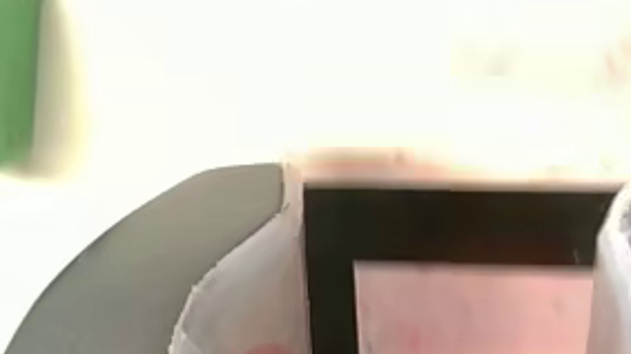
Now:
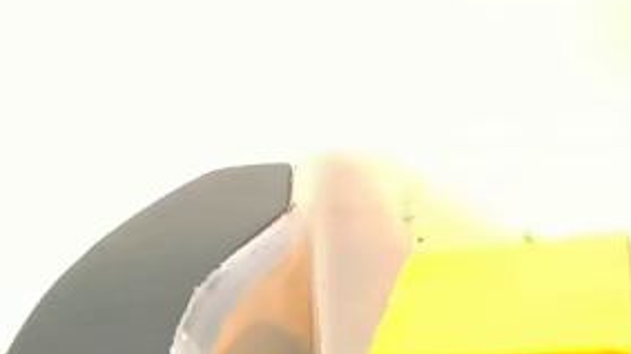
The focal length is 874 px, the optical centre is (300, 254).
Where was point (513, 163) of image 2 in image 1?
out of view
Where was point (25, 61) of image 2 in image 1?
out of view
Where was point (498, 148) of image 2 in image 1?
out of view
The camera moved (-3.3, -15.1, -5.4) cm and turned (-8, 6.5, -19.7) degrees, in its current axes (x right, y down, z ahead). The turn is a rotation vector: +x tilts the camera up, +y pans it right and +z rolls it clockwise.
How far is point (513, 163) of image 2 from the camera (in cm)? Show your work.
Same point in image 1: out of view, so can't triangulate
Estimated depth ≈ 15.5 cm
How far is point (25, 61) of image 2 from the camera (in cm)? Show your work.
Same point in image 1: out of view, so can't triangulate
Estimated depth ≈ 17.4 cm
